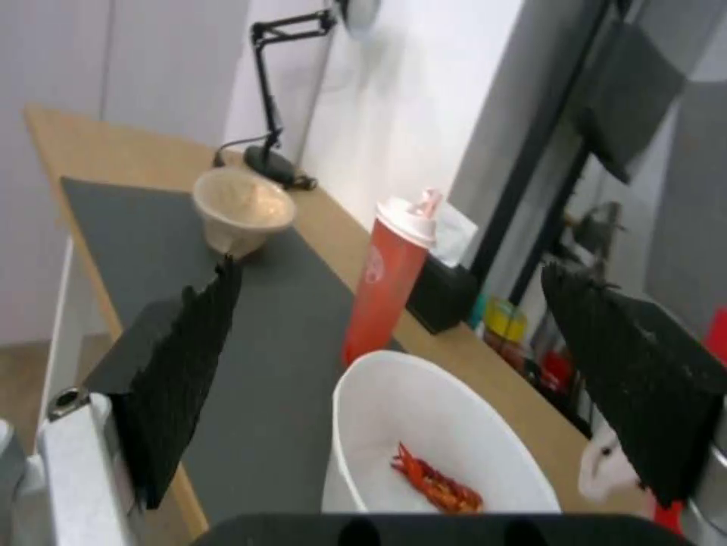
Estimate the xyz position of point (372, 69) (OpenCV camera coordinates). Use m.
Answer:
(0.023, -0.425, 1.027)

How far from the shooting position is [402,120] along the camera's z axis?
97.0cm

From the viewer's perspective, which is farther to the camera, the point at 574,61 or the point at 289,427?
the point at 574,61

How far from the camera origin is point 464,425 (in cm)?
42.7

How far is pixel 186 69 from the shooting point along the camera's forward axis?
1.242 m

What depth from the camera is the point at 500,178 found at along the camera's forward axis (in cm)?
103.2

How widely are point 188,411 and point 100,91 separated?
1.342m

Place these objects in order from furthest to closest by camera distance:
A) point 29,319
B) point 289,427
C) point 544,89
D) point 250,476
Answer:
point 29,319 → point 544,89 → point 289,427 → point 250,476

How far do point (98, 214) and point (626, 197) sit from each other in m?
2.883

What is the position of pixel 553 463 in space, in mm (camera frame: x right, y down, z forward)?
(306, 232, 588)

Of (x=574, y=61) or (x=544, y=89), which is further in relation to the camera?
(x=544, y=89)

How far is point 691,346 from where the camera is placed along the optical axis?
0.269 ft

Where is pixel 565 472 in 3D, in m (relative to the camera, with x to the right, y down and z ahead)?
(0.322, 0.242, 0.585)

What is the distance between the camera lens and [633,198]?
2409 millimetres

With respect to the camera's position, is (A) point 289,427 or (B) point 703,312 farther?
(B) point 703,312

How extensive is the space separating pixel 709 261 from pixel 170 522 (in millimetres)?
2007

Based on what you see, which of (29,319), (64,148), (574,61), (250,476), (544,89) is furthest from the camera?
(29,319)

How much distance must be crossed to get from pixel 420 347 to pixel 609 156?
765mm

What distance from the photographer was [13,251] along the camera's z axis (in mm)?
1104

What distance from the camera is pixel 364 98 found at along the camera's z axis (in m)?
1.049

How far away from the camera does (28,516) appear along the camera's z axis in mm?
62

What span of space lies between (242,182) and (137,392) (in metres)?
0.664

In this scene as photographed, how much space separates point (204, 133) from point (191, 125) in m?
0.054
